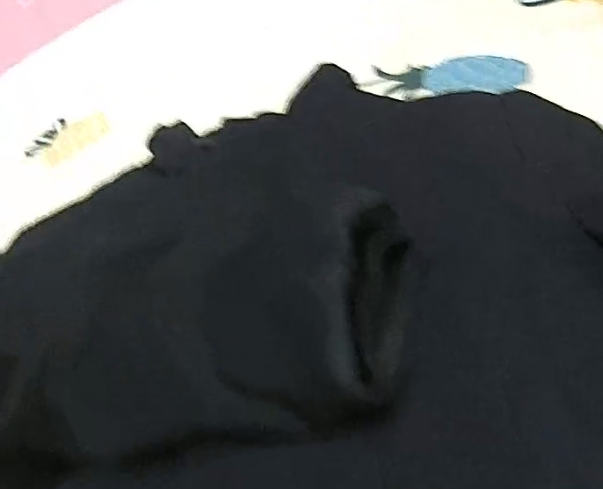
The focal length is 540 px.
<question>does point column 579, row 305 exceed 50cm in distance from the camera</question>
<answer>no</answer>
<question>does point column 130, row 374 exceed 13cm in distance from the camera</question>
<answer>yes</answer>
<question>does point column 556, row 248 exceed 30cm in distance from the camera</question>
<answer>no</answer>
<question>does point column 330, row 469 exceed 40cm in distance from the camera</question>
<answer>no</answer>
